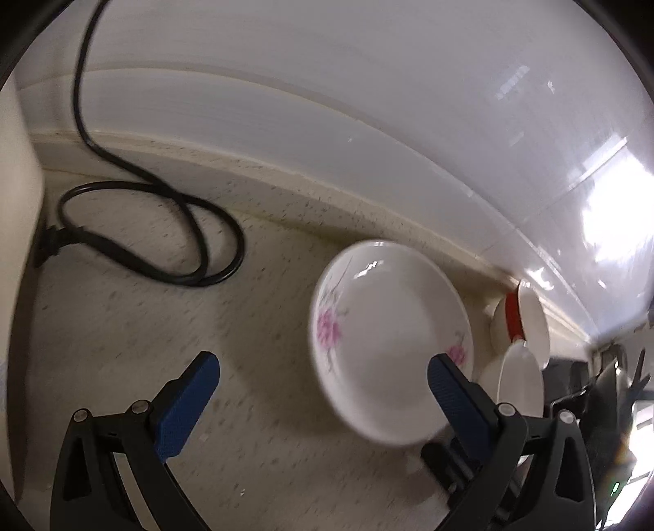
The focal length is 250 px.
- range to the spot at pixel (338, 89): 217 mm
- the spot at pixel (456, 101) distance from viewpoint: 204 mm
- farther object (the spot at pixel (248, 179) | the spot at pixel (121, 311)): The spot at pixel (248, 179)
- distance from camera to the spot at pixel (417, 86): 200 mm
- camera proximity the spot at pixel (342, 67) vs the spot at pixel (396, 146): The spot at pixel (342, 67)
- measured distance the spot at pixel (121, 311) to the spot at pixel (338, 89): 306 mm
